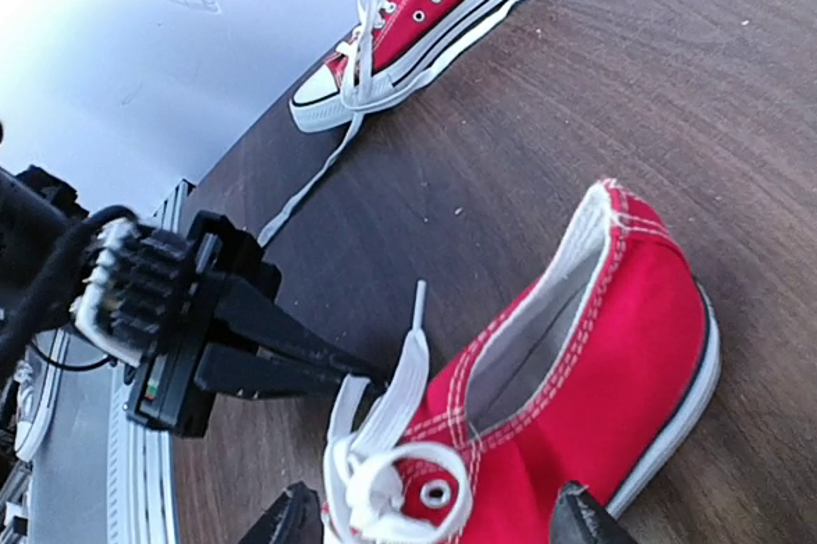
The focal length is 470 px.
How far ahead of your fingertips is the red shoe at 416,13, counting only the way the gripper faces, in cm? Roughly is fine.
31 centimeters
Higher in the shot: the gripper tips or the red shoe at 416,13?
the red shoe at 416,13
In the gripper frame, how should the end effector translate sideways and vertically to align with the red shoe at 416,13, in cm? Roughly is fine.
1 centimeter to the left and 12 centimeters up
